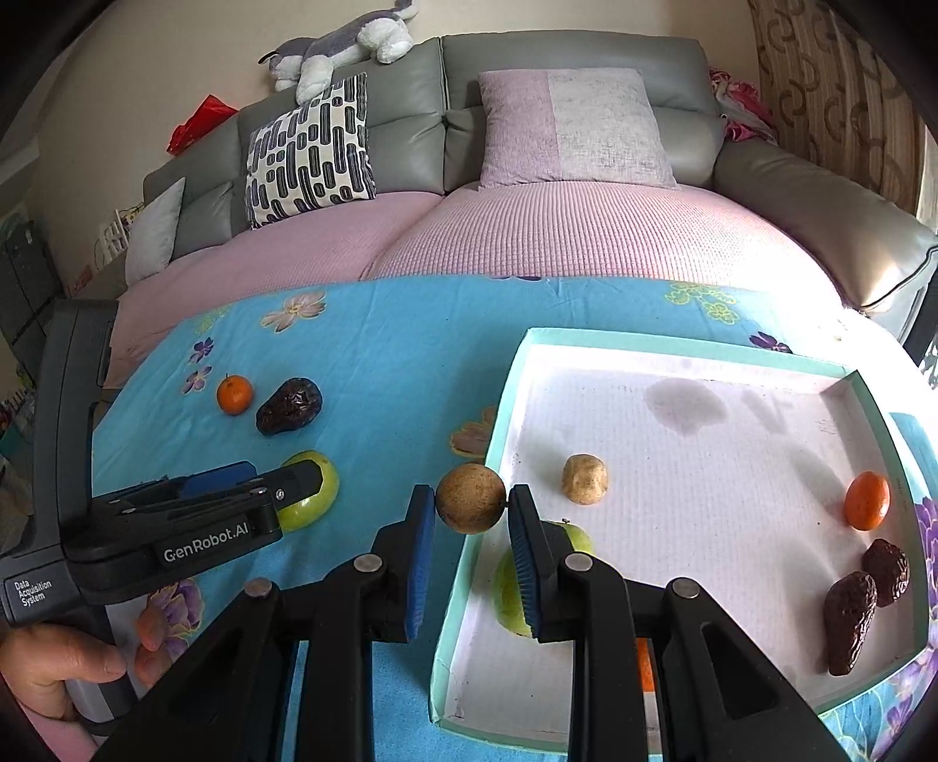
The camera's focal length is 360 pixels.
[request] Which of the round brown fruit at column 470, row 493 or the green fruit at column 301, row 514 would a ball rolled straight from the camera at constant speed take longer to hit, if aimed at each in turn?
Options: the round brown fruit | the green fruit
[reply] the green fruit
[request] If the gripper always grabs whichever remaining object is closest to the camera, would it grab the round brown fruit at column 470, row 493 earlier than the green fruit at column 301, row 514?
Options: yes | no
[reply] yes
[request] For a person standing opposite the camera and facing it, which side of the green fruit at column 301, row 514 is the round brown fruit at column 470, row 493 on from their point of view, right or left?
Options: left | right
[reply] left
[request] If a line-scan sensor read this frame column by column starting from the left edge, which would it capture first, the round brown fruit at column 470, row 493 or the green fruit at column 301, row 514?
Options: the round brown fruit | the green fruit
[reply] the green fruit
